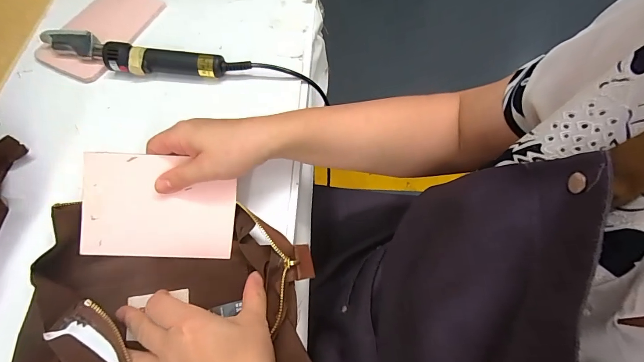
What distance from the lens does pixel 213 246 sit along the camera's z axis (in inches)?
13.72

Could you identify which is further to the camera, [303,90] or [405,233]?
[303,90]

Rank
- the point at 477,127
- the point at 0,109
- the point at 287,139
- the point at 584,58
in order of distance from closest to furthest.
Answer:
the point at 584,58 < the point at 287,139 < the point at 477,127 < the point at 0,109

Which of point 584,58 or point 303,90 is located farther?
point 303,90

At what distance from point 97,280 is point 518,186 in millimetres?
372

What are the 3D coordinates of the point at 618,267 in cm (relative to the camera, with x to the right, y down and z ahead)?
(15.1, 4.4, 19.2)

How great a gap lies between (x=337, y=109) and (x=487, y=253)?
0.622 ft

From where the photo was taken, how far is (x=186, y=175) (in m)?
0.319

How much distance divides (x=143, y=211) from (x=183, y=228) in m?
0.044

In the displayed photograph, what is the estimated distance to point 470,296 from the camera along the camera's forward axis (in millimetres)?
246

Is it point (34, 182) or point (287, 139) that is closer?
point (287, 139)

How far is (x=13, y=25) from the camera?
1.648 feet

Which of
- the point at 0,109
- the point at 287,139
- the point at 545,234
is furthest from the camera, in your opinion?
the point at 0,109

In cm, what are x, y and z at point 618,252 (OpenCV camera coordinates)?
(15.1, 3.6, 19.2)

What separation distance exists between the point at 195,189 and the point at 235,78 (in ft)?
0.601

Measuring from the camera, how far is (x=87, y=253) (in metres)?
0.327

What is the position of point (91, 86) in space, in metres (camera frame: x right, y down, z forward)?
(-0.317, -0.130, 0.445)

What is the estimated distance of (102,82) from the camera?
0.449 m

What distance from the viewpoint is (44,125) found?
0.417 metres

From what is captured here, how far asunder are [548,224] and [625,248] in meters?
0.035

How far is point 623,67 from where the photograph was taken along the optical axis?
203 mm

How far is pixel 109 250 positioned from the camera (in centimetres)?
33.0

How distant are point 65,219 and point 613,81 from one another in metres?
0.443
